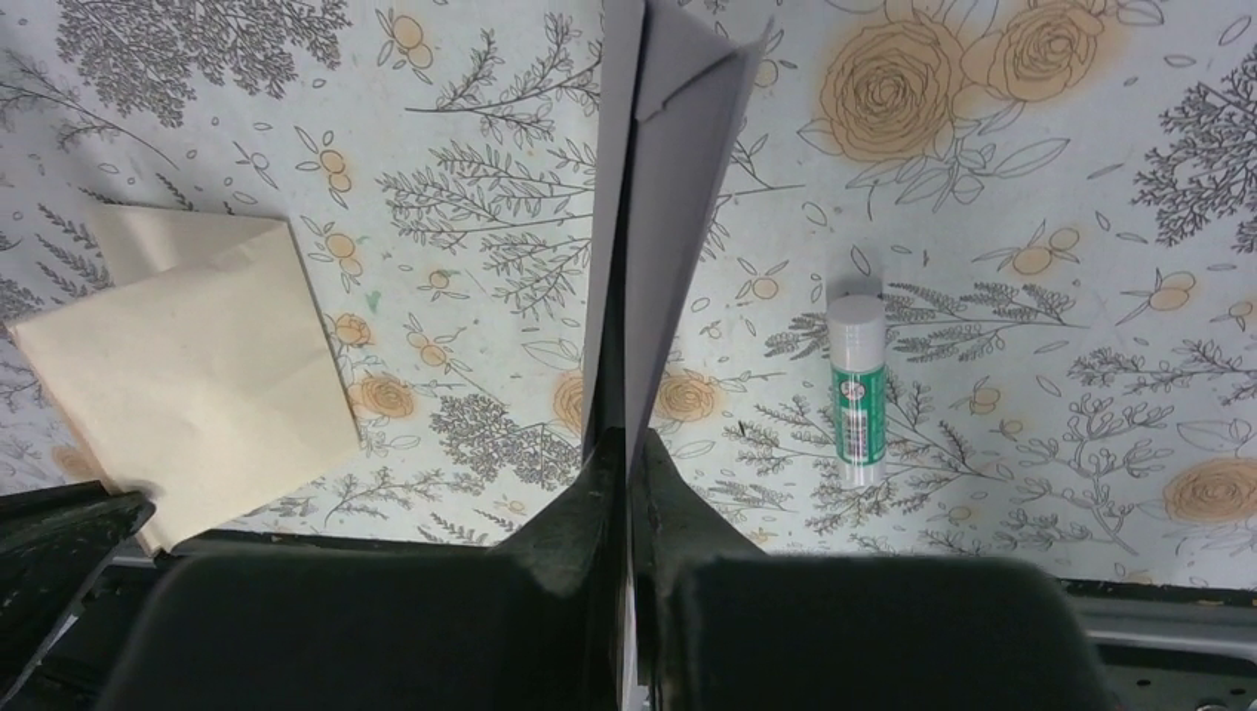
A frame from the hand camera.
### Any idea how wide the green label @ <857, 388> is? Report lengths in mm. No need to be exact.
18

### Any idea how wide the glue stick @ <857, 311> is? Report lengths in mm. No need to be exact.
18

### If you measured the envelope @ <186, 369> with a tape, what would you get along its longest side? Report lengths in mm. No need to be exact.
145

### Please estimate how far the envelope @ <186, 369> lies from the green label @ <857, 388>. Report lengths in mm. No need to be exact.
261

